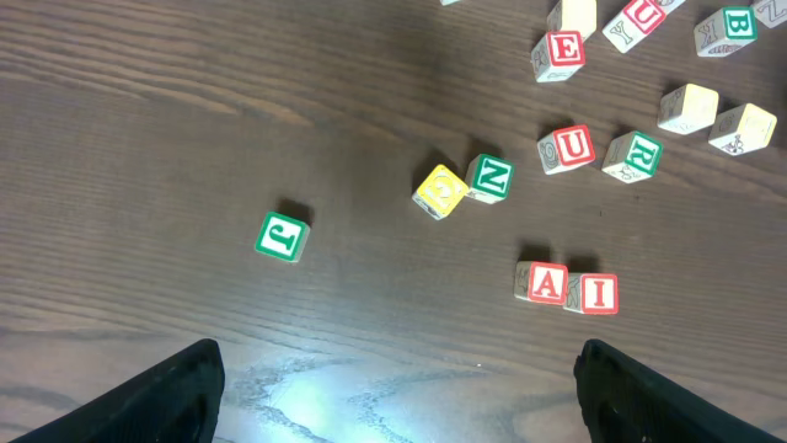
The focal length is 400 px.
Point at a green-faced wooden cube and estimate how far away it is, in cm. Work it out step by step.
Pixel: (285, 231)
Edge pixels: (261, 230), (304, 245)
Size in pixels = √((304 − 261)² + (245 − 230)²) = 46 px
Actual size ≈ 3.2 cm
Depth = focal length × actual size ÷ size in pixels = 400 × 3.2 ÷ 46 = 27.8 cm
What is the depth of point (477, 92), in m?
0.347
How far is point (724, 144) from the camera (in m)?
0.355
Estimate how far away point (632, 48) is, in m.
0.365
